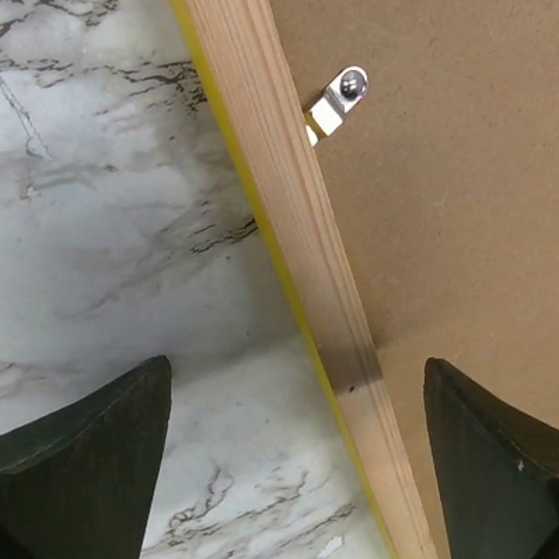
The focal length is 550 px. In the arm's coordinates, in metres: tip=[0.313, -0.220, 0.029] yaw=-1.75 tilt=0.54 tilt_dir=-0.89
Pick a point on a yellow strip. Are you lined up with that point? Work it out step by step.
Yellow strip: at (227, 125)
Where the gripper would land: (279, 343)
Gap right in the picture ≈ -0.014 m
Gap up in the picture ≈ 0.065 m
Picture right, in the arm's axes = (cos(yaw), sin(yaw)) = (cos(-1.75), sin(-1.75)) = (-0.178, -0.984)
Picture up, in the arm's axes = (-sin(yaw), cos(yaw)) = (0.984, -0.178)
Move = gap right × picture right + gap up × picture up = -0.014 × (-0.178, -0.984) + 0.065 × (0.984, -0.178) = (0.066, 0.002) m
Target = tip + move = (0.313, -0.220) + (0.066, 0.002) = (0.379, -0.218) m
Length of the move = √(0.066² + 0.002²) = 0.066 m
Lined up (within 0.02 m)? 0.066 ≥ 0.02, so no
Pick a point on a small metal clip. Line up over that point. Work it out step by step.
Small metal clip: at (346, 90)
Where the gripper would land: (279, 343)
Gap right in the picture ≈ 0.015 m
Gap up in the picture ≈ 0.070 m
Picture right, in the arm's axes = (cos(yaw), sin(yaw)) = (cos(-1.75), sin(-1.75)) = (-0.178, -0.984)
Picture up, in the arm's axes = (-sin(yaw), cos(yaw)) = (0.984, -0.178)
Move = gap right × picture right + gap up × picture up = 0.015 × (-0.178, -0.984) + 0.070 × (0.984, -0.178) = (0.066, -0.027) m
Target = tip + move = (0.313, -0.220) + (0.066, -0.027) = (0.379, -0.247) m
Length of the move = √(0.066² + (-0.027)²) = 0.071 m
Lined up before the move (within 0.02 m)? 0.071 ≥ 0.02, so no
